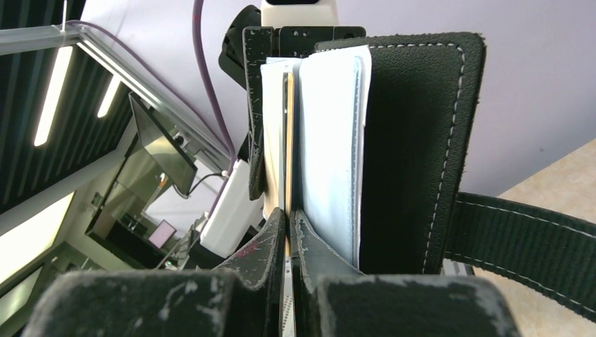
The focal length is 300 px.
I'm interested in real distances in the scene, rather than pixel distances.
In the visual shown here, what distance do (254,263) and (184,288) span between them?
4.9 cm

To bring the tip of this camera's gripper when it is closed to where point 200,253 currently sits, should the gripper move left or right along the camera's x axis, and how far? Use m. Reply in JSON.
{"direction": "left", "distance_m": 0.139}

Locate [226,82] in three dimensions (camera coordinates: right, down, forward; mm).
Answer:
(-162, -200, 688)

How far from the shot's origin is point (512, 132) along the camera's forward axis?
59.3 cm

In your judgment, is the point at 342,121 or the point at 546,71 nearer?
the point at 342,121

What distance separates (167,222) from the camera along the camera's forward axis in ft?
11.880

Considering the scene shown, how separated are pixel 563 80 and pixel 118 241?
16.316ft

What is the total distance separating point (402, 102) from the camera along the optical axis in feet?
0.306

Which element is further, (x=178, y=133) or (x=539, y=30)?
(x=178, y=133)

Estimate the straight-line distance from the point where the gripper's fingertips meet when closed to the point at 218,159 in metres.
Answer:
0.655

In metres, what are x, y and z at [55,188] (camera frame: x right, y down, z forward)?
(-2.959, 0.218, 3.656)

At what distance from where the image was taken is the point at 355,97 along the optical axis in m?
0.091

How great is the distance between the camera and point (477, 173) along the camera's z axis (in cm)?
65.1

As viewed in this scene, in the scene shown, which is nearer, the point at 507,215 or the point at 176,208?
the point at 507,215

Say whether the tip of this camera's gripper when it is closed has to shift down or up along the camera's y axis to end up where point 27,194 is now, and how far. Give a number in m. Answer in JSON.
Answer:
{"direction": "down", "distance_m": 0.242}

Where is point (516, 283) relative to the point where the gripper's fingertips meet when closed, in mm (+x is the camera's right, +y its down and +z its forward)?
(332, 149, 302)

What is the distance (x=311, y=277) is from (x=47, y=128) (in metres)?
3.613

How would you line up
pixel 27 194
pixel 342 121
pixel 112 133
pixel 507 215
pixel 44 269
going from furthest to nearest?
1. pixel 44 269
2. pixel 112 133
3. pixel 27 194
4. pixel 507 215
5. pixel 342 121

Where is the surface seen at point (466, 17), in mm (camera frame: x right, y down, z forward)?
(294, -268, 525)

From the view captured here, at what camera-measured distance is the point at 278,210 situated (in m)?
0.134

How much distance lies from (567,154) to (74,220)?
524.8 centimetres

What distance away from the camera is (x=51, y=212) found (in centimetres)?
385.3

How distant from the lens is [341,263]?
3.19 inches

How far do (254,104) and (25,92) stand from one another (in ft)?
9.890

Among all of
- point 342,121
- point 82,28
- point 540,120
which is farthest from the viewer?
point 82,28

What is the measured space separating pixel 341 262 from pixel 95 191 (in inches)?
197.48

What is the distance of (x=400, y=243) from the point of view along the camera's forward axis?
0.336 ft
